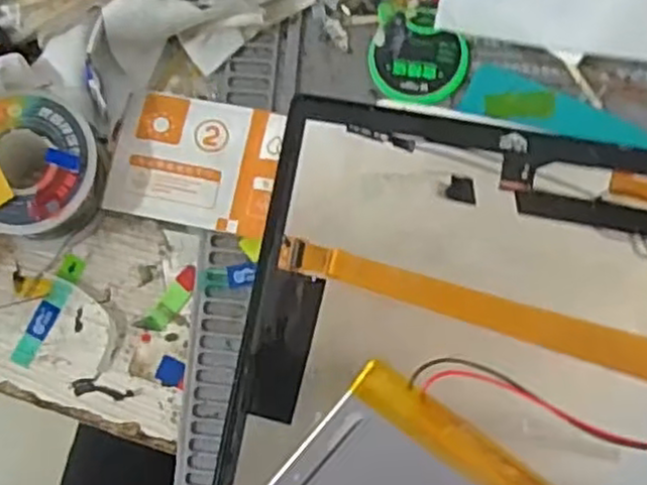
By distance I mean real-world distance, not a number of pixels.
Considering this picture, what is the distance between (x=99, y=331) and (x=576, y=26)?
212mm

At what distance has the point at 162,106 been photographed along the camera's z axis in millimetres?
288

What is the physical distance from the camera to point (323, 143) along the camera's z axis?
27.7cm

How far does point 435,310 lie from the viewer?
0.27 meters

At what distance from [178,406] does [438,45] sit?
173mm

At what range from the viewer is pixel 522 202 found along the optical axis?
0.908 ft

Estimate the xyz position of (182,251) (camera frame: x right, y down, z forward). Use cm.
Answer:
(-5.6, 0.4, 28.1)

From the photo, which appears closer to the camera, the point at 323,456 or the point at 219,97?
the point at 323,456

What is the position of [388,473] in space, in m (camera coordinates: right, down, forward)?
(0.015, 0.055, 0.171)

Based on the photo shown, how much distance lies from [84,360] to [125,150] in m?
0.08

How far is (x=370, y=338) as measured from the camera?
0.874 feet

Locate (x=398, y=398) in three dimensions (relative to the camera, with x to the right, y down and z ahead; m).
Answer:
(0.017, 0.036, 0.169)

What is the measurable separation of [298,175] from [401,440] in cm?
13.0

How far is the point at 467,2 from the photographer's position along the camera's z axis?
0.948 feet

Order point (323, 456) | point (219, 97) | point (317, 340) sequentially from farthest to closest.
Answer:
point (219, 97) > point (317, 340) > point (323, 456)

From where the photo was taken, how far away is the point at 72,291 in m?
0.28

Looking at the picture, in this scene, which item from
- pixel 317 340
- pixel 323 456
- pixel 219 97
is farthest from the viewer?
pixel 219 97

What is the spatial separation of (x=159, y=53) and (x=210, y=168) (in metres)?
0.06

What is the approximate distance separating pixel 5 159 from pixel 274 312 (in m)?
0.11

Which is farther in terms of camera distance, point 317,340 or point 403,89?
point 403,89

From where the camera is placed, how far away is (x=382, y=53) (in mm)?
300

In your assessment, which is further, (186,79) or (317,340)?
(186,79)

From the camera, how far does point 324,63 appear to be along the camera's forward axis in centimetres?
29.9
